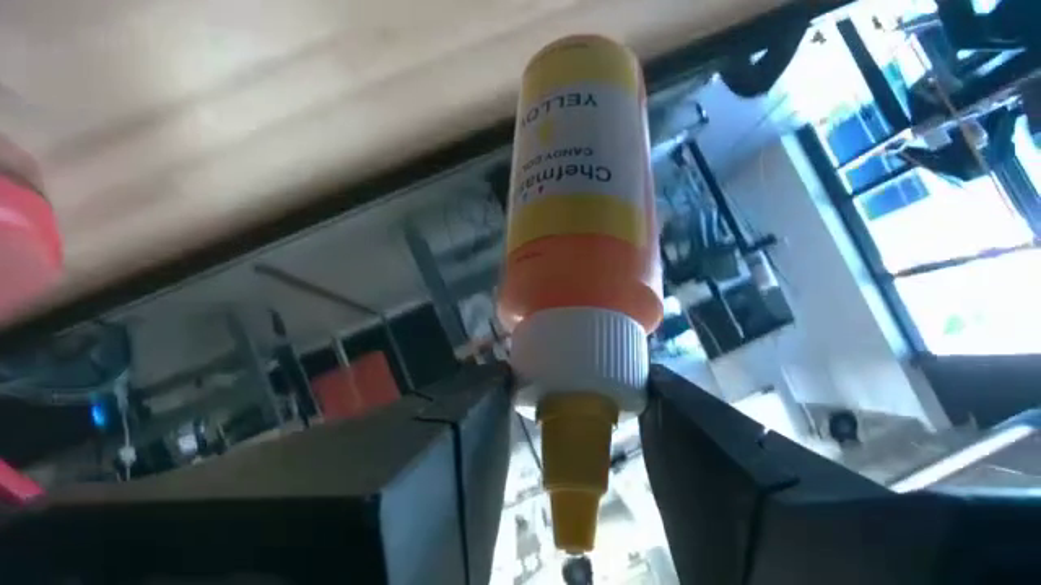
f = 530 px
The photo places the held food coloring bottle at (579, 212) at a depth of 10.7 centimeters.
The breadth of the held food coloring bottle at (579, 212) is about 3.3 centimeters.
